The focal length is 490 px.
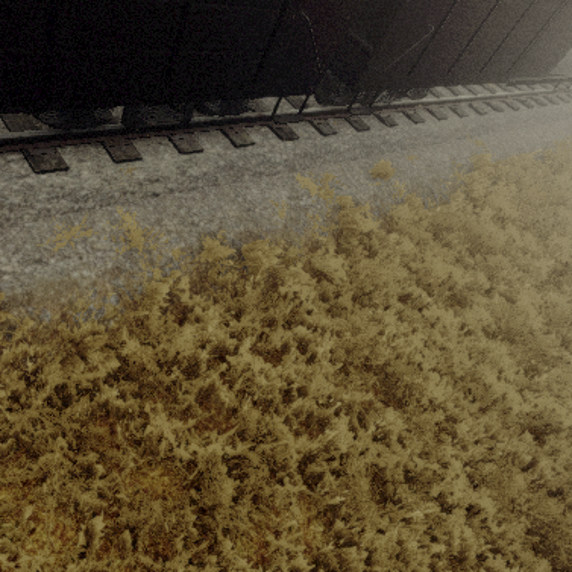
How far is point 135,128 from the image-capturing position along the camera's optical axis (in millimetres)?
6365

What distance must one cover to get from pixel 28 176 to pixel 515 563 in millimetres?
6669

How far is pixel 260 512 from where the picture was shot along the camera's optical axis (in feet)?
15.8

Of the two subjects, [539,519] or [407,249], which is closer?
[539,519]

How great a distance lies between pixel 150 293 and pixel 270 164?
3.28 m

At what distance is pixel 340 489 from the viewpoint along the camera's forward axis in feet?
16.2

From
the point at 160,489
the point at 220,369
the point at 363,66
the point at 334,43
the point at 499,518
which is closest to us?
the point at 160,489

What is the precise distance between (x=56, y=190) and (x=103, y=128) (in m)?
1.20

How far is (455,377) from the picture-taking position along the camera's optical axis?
6906 millimetres

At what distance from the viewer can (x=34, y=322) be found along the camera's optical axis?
4497 millimetres

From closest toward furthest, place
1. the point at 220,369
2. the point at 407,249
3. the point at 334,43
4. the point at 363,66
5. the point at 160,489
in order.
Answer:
1. the point at 160,489
2. the point at 220,369
3. the point at 334,43
4. the point at 363,66
5. the point at 407,249

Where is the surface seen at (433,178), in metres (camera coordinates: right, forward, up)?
(2.87, 9.98, 2.18)

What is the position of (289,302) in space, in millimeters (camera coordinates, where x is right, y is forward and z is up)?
(8, 6654, -211)

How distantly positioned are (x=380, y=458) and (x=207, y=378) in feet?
6.59

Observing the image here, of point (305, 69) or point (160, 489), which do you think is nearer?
point (160, 489)

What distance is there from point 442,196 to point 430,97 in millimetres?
3802

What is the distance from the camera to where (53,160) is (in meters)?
5.55

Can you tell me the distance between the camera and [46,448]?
12.9 ft

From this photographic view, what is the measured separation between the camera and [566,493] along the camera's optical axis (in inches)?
256

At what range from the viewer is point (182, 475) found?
464 centimetres

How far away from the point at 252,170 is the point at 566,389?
5.50m

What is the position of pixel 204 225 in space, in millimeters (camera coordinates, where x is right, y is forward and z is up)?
(-1099, 6268, 808)

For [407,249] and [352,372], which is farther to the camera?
[407,249]
